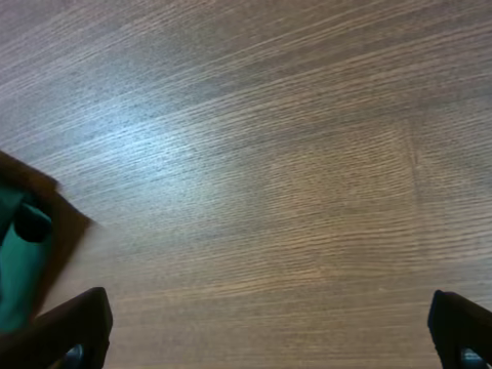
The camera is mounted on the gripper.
### State the distance between the gripper fingertips and the green cloth near [1, 226]. Report lengths in cm. Roughly is fine.
around 31 centimeters

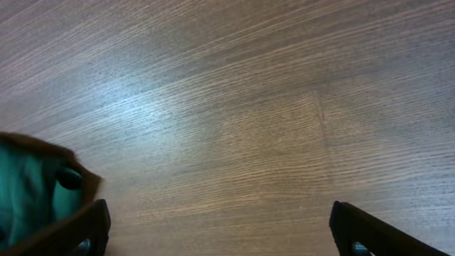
### State the distance between the gripper fingertips and the green fabric near [40, 184]. Report lengths in cm. Roughly is fine.
around 32 centimeters

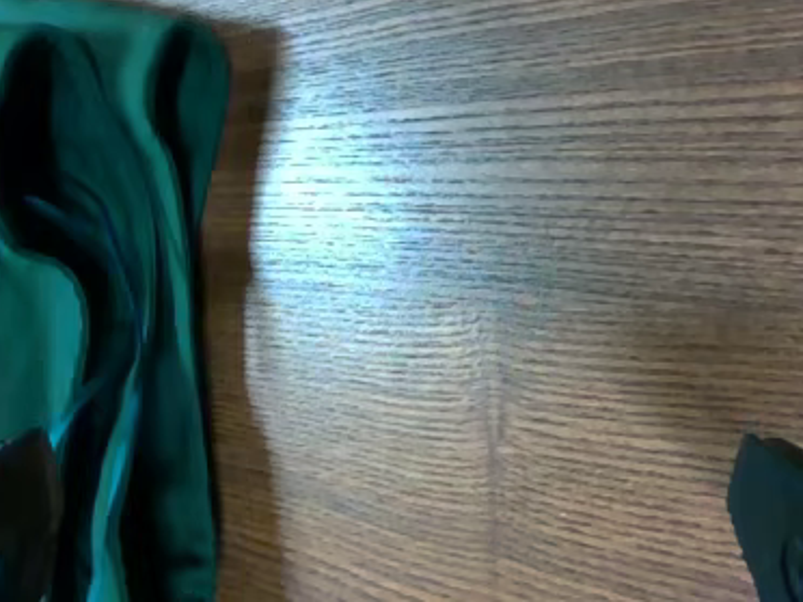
### State the distance between the gripper fingertips and the green cloth near [3, 106]. Report lengths in cm. Roughly is fine.
around 15 centimeters

